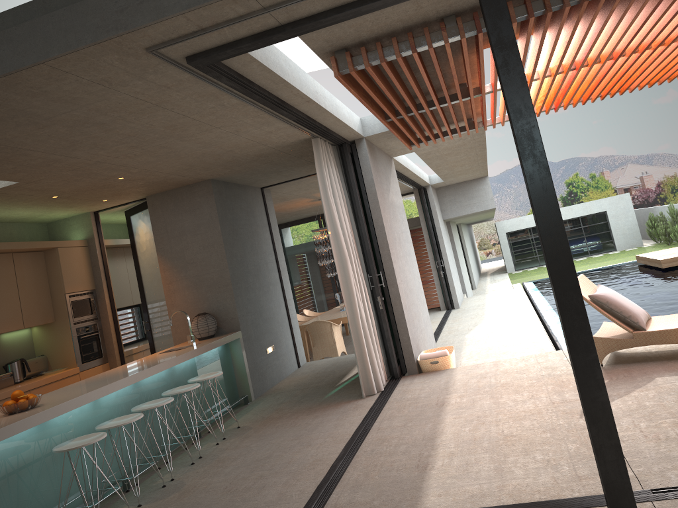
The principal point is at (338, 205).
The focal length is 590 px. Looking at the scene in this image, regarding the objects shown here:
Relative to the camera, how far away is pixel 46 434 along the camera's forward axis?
176 inches

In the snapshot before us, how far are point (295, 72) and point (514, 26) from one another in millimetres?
1820

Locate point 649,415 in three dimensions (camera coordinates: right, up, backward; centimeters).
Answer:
(218, -148, -410)

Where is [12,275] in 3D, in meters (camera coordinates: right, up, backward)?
(-4.00, -0.86, -7.16)

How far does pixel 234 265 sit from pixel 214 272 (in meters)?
0.29

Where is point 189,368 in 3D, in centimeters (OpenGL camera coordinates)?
(-168, -184, -657)

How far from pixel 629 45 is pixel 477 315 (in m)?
8.63

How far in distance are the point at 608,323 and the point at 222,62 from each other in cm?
479

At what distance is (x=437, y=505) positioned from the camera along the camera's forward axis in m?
3.43

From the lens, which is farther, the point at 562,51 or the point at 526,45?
the point at 562,51

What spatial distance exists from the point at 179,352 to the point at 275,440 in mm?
1627

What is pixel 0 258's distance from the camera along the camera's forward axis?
7.04 metres

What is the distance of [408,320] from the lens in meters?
7.26

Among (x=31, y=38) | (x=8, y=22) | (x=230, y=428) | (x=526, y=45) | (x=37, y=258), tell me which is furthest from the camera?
(x=37, y=258)

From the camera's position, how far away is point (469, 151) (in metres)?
10.6

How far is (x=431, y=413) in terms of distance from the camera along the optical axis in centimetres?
529

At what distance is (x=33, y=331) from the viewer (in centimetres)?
774

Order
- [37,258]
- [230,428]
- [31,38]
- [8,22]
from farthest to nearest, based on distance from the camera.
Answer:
1. [37,258]
2. [230,428]
3. [8,22]
4. [31,38]

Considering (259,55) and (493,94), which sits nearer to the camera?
(259,55)

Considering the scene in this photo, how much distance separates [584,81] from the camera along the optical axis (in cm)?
635

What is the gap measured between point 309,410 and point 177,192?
136 inches

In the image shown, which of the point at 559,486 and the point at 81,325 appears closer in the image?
the point at 559,486

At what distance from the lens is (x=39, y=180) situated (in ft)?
19.5
